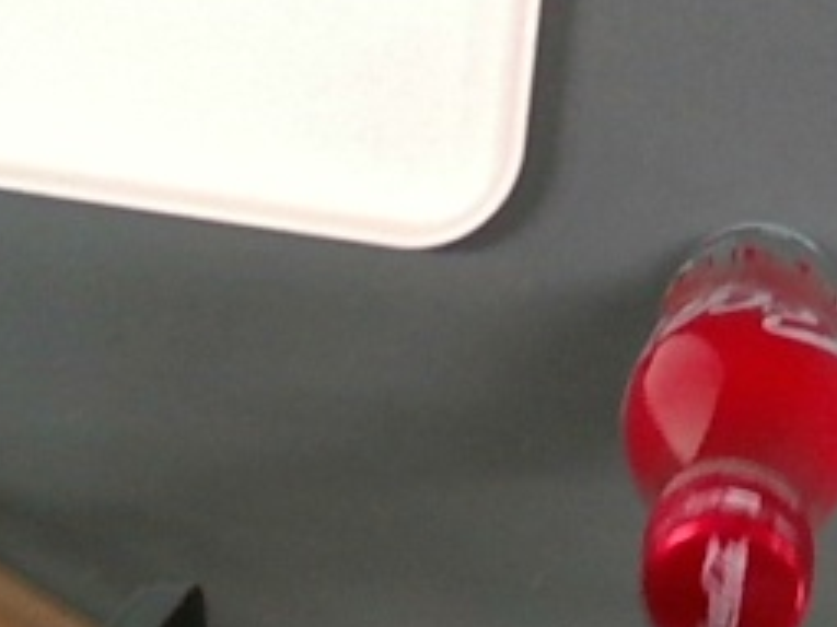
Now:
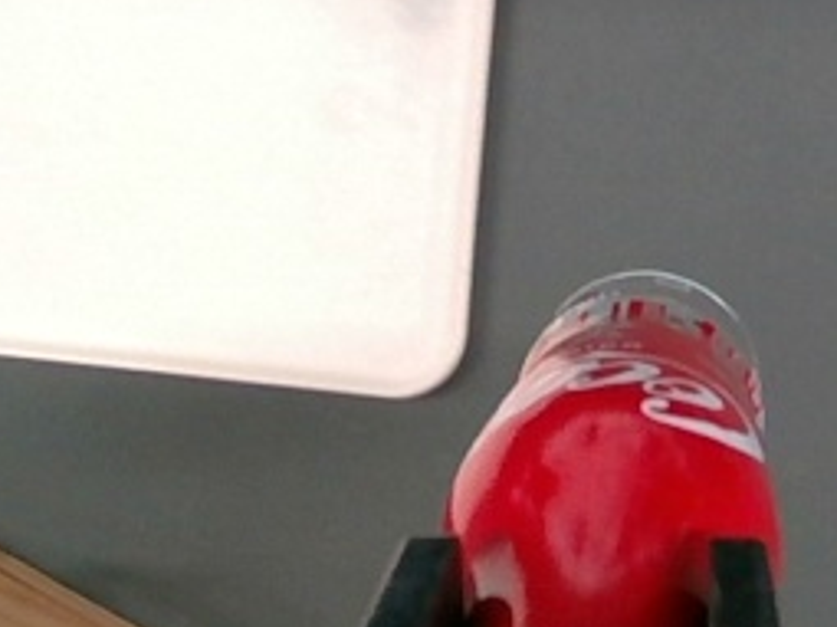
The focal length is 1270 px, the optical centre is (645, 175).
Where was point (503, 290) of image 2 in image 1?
[585, 85]
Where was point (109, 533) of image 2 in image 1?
out of view
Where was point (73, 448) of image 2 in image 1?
out of view
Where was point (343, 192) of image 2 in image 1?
out of view
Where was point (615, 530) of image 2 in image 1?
moved
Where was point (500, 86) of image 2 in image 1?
out of view
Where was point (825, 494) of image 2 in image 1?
out of view
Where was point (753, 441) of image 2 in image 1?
moved
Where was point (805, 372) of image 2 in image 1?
out of view
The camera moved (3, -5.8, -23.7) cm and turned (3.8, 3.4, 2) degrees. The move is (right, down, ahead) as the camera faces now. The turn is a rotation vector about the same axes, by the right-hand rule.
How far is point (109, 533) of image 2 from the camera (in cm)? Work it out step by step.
Match in image 1: out of view, so can't triangulate
Depth ≈ 62.6 cm
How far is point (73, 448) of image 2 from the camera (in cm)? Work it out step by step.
Match in image 1: out of view, so can't triangulate
Depth ≈ 62.4 cm
